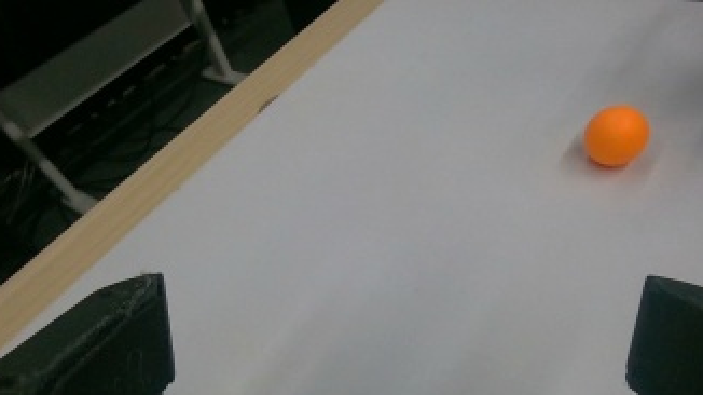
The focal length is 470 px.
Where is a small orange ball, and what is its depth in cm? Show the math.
Position in the image: (615, 134)
Opposite edges: (596, 115), (637, 156)
Size in pixels = sqrt((637 - 596)^2 + (156 - 115)^2) = 58 px
True size ≈ 3.8 cm
Depth = focal length * true size / size in pixels = 470 * 3.8 / 58 = 30.8 cm
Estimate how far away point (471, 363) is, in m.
0.26
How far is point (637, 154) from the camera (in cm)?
31.2
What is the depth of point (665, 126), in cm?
34.4
